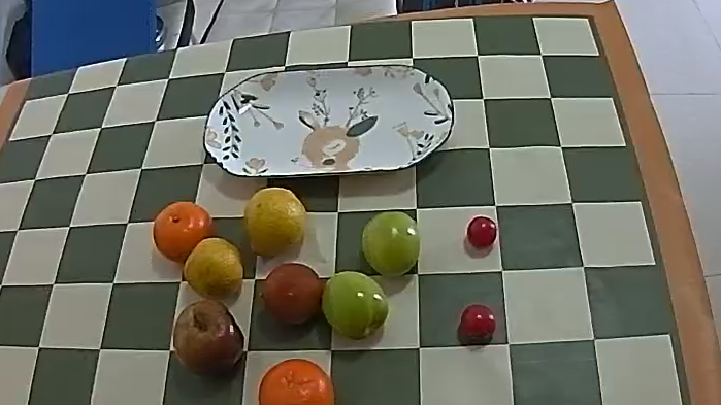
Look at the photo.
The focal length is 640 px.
Question: Which object, the orange at (298, 395) or the oval plate at (384, 115), has the smaller real-world dimensions?
Answer: the orange

Question: To place the oval plate at (384, 115) at the brown apple at (206, 339), which direction across the image would it travel, left or right?
Answer: left

Question: Judging by the image, which way, down or up, should the oval plate at (384, 115) go to reach the brown apple at (206, 339)?
Answer: down

Question: Toward the orange at (298, 395) in the image: is the oval plate at (384, 115) moved up or down?
Answer: down

